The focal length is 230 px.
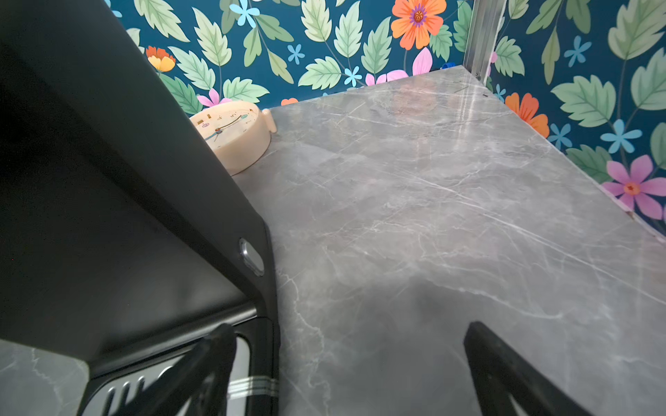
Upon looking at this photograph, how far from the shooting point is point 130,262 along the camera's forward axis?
109 mm

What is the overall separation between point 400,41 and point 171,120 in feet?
1.206

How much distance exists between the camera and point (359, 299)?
0.583 feet

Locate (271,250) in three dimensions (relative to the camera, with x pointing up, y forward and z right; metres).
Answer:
(-0.041, 0.216, -0.067)

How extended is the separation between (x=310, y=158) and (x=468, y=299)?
22.2cm

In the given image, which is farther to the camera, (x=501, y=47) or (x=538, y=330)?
(x=501, y=47)

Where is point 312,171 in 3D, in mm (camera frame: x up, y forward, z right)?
(35, 282, -37)

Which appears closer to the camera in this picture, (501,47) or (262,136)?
(262,136)

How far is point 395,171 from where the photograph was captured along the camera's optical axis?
0.260 m

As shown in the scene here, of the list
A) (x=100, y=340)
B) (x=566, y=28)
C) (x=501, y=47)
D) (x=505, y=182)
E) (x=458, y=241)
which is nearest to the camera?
(x=100, y=340)

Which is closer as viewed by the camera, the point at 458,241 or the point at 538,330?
the point at 538,330

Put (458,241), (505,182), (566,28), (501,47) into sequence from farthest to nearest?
(501,47)
(566,28)
(505,182)
(458,241)

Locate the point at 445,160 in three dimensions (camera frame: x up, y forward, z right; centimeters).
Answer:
(4.3, 25.9, 11.3)

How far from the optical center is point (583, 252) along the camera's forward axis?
173mm

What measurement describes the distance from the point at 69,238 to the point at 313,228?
0.514 feet

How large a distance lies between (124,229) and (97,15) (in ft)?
0.287

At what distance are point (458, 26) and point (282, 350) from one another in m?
0.468

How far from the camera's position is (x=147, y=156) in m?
0.097

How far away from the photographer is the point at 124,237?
10.0cm

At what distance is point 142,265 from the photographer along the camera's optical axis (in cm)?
11.2

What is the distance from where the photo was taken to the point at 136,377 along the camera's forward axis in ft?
0.466

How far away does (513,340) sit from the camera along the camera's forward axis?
14.6 cm

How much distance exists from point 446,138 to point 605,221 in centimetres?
15.7
